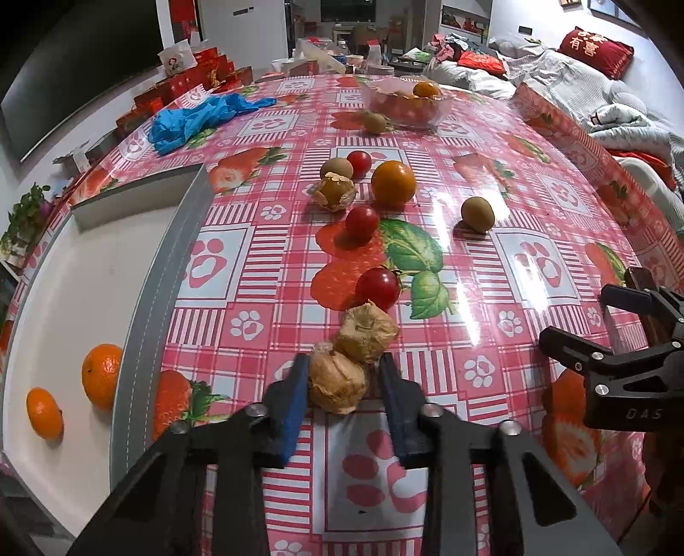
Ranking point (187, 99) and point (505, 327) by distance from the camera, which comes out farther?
Point (187, 99)
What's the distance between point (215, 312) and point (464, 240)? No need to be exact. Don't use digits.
Seventeen centimetres
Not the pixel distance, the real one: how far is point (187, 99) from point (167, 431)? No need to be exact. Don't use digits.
Sixty-three centimetres
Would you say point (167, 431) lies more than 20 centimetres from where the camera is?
No
